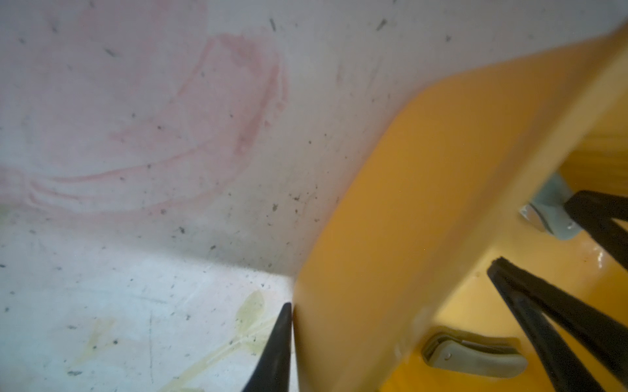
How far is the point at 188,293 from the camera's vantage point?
100mm

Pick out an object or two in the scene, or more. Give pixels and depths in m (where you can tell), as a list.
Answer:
- grey folded knife (476, 356): 0.152 m
- shallow yellow plastic storage box (424, 189)

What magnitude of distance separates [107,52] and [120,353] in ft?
0.39

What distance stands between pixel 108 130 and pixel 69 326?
0.08m

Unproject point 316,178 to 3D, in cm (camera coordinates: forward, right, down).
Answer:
(9.7, 0.3, -0.5)

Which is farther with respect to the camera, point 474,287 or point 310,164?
point 474,287

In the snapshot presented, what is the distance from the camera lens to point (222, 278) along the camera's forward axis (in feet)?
0.33

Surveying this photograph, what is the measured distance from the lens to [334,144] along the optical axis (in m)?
0.09

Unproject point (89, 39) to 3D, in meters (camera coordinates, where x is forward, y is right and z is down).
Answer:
(0.066, -0.066, -0.043)

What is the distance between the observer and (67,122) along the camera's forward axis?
2.80 inches

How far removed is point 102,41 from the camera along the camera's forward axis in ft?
0.22

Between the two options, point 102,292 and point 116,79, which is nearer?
point 116,79

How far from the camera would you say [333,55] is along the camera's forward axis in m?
0.08

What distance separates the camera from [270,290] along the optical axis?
0.11 meters

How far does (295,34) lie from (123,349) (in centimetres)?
14.7

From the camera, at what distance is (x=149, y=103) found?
74mm

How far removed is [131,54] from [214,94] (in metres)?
0.03

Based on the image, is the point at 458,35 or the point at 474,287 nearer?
the point at 458,35
